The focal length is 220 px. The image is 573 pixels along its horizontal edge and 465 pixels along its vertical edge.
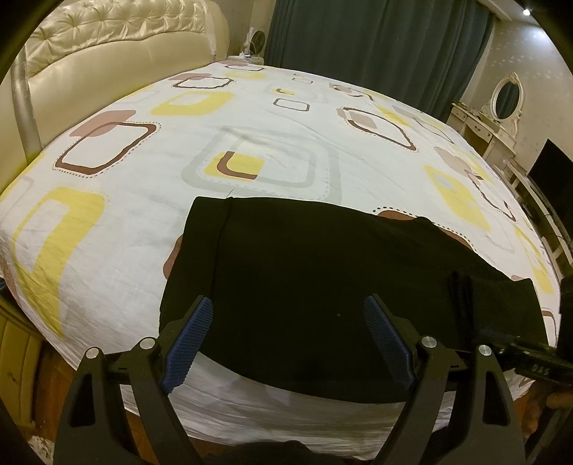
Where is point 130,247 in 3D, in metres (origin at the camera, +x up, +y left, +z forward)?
(-0.010, 0.178, 0.198)

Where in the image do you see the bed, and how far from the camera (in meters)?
(107, 222), 0.210 meters

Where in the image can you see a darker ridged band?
[462,300]

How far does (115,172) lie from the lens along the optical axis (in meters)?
0.272

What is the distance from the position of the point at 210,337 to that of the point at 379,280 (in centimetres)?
16.1

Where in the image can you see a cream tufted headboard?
(118, 47)

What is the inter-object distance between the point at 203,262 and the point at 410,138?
74.6 cm

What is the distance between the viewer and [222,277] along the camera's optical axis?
0.177 metres

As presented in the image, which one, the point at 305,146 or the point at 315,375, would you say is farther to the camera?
the point at 305,146

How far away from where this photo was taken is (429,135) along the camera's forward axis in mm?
751

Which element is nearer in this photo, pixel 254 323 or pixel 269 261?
pixel 254 323

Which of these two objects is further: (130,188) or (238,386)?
(130,188)

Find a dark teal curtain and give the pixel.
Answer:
(376, 47)

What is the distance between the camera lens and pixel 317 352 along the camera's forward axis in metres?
0.151

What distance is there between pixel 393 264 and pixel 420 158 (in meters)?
0.470

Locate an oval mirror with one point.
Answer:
(507, 95)

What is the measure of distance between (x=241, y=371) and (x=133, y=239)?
7.29 inches

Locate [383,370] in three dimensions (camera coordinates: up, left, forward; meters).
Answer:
(-0.108, -0.077, 0.144)

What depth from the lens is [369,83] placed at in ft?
7.077

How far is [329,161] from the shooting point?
37.6 cm

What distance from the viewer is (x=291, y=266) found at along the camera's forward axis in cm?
19.0

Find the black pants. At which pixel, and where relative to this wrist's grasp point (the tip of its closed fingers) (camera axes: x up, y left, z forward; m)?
(322,272), offset (0.005, -0.030, 0.061)

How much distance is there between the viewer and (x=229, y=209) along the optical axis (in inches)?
8.70
